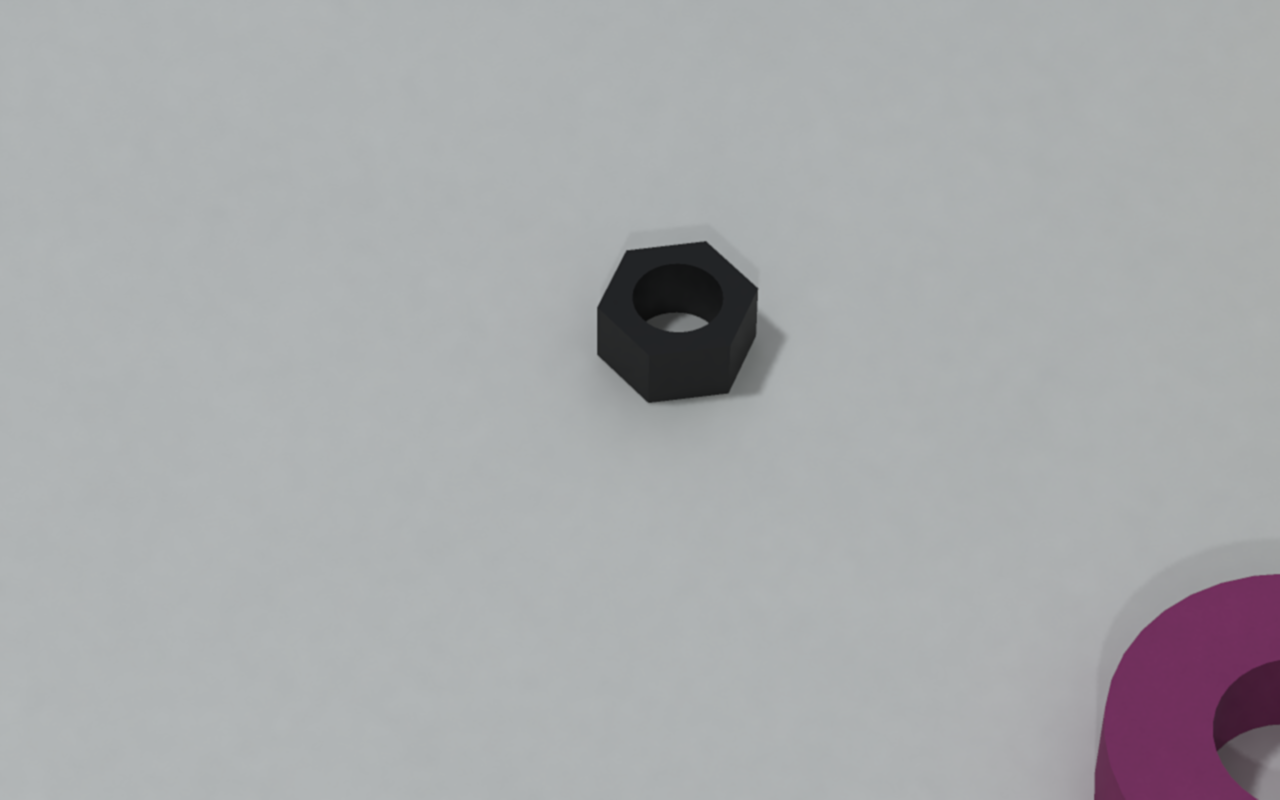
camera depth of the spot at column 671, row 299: 0.78 m
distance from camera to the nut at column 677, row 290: 0.78 m
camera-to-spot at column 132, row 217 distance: 0.80 m
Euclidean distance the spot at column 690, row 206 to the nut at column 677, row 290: 0.03 m
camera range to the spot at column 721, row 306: 0.77 m
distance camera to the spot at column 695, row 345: 0.76 m
